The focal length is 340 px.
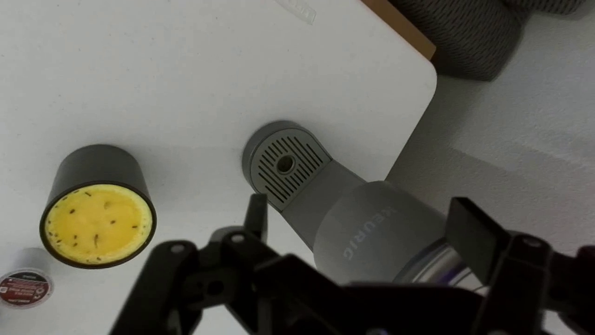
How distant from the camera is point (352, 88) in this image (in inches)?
19.04

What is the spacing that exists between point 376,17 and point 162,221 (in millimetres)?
387

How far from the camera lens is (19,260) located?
14.14 inches

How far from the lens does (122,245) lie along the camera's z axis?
317 millimetres

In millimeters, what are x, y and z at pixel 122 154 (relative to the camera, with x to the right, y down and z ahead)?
(-188, -16, 367)

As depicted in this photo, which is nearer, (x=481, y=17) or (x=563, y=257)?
(x=563, y=257)

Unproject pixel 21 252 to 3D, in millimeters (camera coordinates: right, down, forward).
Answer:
(-297, 90, 367)

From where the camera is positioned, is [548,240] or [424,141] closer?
[548,240]

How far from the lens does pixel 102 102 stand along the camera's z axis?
1.148 feet

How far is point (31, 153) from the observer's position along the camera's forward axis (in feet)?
1.112

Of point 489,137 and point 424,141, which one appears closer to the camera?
point 489,137

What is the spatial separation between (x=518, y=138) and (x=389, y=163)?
26.6 centimetres

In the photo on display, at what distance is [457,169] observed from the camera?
708mm

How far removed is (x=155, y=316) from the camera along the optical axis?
0.081 m

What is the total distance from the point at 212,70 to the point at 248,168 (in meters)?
0.124

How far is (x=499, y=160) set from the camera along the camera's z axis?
0.648 meters

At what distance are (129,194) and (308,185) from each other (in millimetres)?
238

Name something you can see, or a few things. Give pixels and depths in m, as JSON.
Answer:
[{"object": "tray", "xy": [300, 163], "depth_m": 0.462}, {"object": "candle", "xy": [97, 223], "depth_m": 0.303}]
